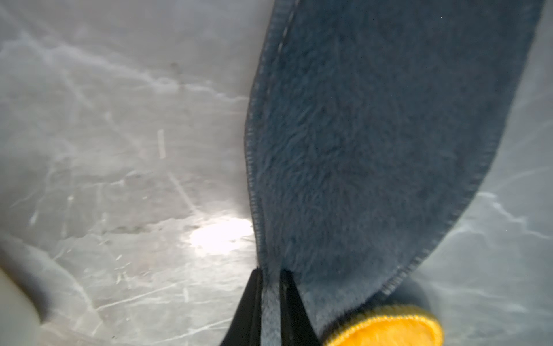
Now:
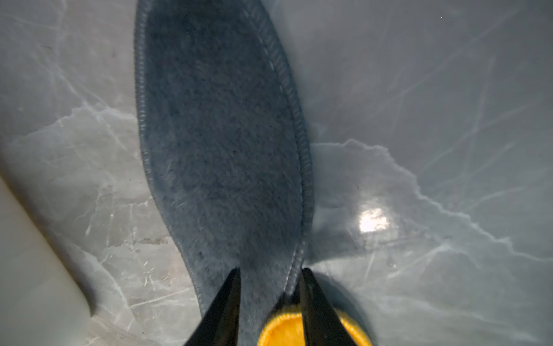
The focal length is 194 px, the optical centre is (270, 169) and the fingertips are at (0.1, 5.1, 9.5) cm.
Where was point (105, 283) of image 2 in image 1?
[61, 283]
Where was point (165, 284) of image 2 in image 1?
[145, 280]
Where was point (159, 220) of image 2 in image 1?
[140, 203]
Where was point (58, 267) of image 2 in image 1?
out of view
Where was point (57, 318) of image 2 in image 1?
out of view
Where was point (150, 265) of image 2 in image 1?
[125, 259]
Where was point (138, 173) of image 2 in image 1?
[112, 142]
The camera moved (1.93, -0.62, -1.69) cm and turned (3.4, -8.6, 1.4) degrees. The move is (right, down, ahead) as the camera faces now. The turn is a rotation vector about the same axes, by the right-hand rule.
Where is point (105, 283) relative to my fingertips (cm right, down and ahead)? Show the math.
Match in image 1: (61, 283)
Lens distortion: small
Without the rotation = (61, 283) rotated by (-3.4, 8.6, -1.4) degrees = (112, 287)
Disparity in x = 112 - 105 = 7 px, too small to triangulate
Depth ≈ 14.7 cm
Right of the camera ≈ -12.5 cm
Down from the camera ≈ 8.1 cm
Offset = (right, down, depth) - fingertips = (-12.5, 8.1, 14.7) - (0.1, 5.1, 9.5) = (-12.6, 3.0, 5.2) cm
Between the fingers? no
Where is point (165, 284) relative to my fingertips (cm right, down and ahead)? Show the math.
Match in image 1: (145, 280)
Lens distortion: small
Without the rotation = (145, 280) rotated by (-3.4, 8.6, -1.4) degrees = (182, 289)
Disparity in x = 182 - 165 = 17 px
Pixels from centre = 182 - 270 = -88 px
Depth = (focal length × move right - pixels from centre × move ahead) / disparity = (194 × 1.93 - (-88) × (-1.69)) / 17 = (374.42 - 148.72) / 17 = 225.7 / 17 = 13.3 cm
Right of the camera ≈ -7.3 cm
Down from the camera ≈ 7.4 cm
Offset = (right, down, depth) - fingertips = (-7.3, 7.4, 13.3) - (0.1, 5.1, 9.5) = (-7.4, 2.3, 3.8) cm
Between the fingers? no
